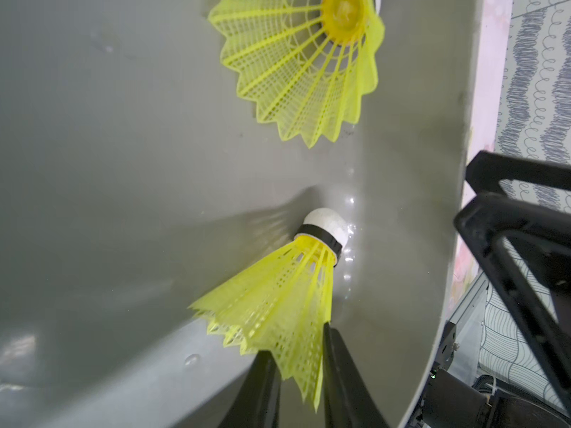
| lens-to-point (535, 139) distance | 36.4 cm |
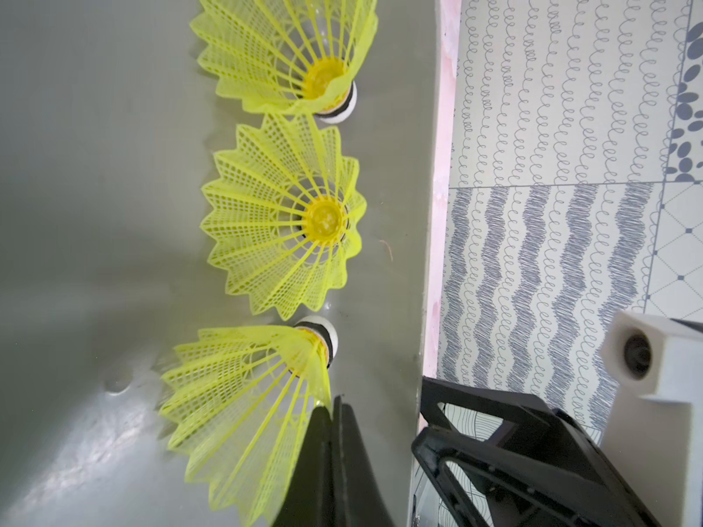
| lens-to-point (614, 99) distance | 43.3 cm |
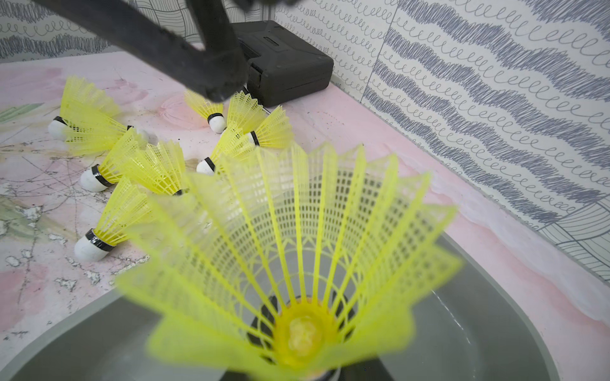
| lens-to-point (532, 94) distance | 31.3 cm |
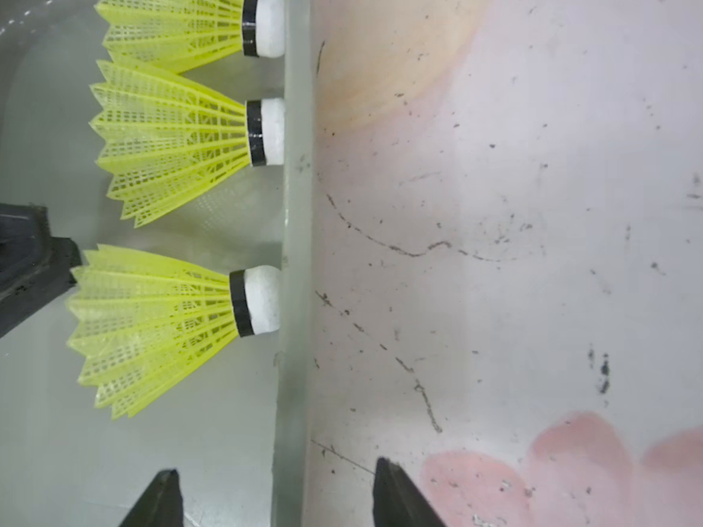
| lens-to-point (128, 505) distance | 17.1 cm |
